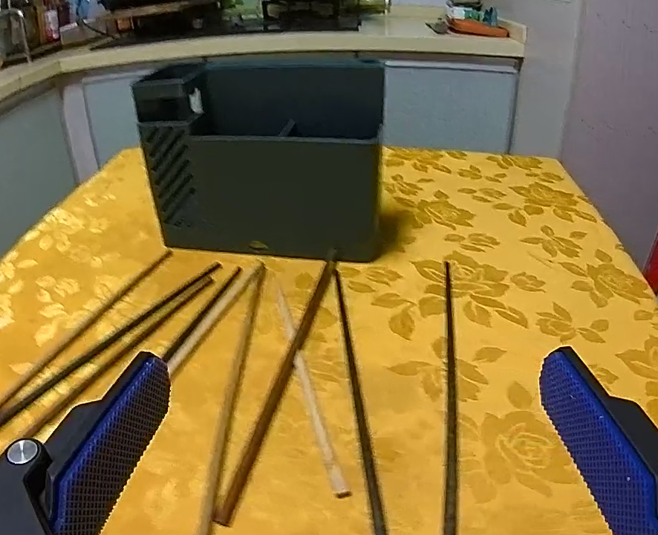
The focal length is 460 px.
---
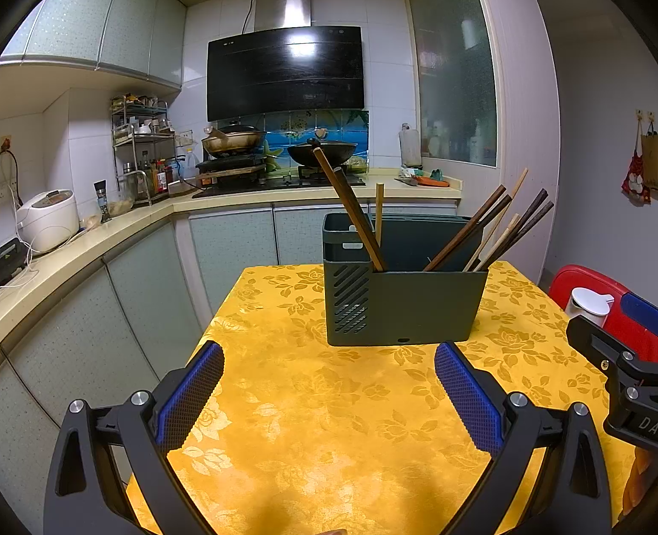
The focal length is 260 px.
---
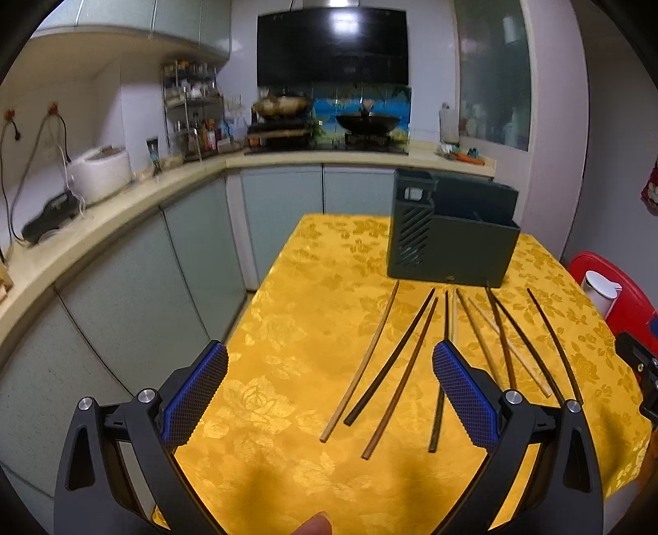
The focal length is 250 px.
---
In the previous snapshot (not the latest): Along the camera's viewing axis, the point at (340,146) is 105.0 cm out.
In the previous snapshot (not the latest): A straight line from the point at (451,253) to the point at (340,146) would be 92.7 cm long.
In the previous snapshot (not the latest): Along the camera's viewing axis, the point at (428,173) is 126.9 cm out.
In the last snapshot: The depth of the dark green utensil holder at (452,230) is 33.3 cm.
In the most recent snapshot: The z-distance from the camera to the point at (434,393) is 22.7 cm.
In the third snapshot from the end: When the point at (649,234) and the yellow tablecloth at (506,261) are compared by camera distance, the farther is the point at (649,234).
